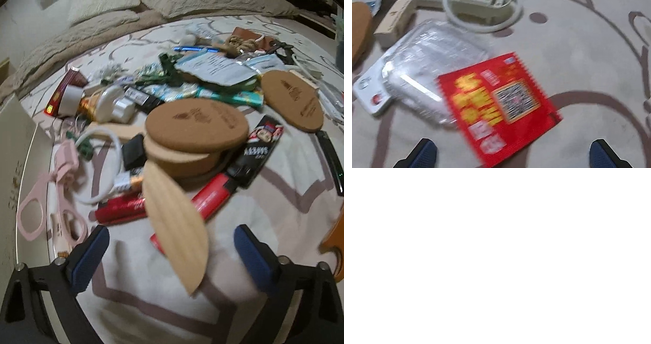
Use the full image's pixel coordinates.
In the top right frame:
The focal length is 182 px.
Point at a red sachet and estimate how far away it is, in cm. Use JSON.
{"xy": [497, 103], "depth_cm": 11.4}
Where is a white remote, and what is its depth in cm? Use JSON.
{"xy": [372, 94], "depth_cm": 10.8}
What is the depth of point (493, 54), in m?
0.148
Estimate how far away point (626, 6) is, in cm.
24.4
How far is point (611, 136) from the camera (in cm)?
12.4
